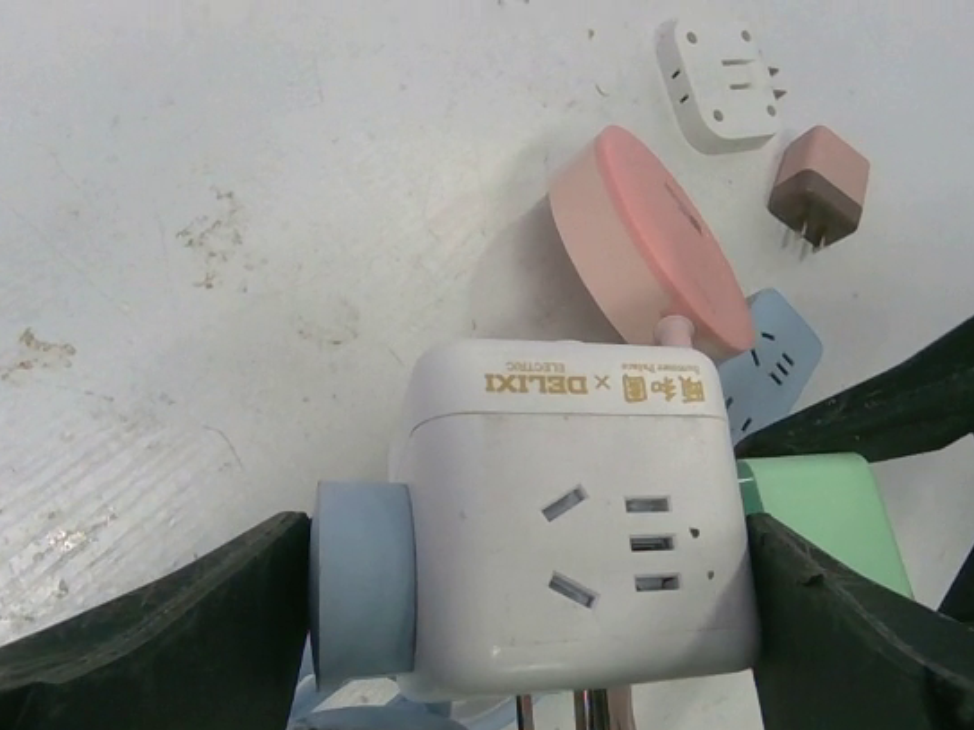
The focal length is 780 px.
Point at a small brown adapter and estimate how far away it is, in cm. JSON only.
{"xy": [824, 169], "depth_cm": 38.2}
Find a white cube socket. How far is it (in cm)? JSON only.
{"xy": [713, 67], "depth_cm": 37.3}
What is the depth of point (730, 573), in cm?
12.6
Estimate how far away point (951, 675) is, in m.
0.07
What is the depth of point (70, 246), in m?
0.25
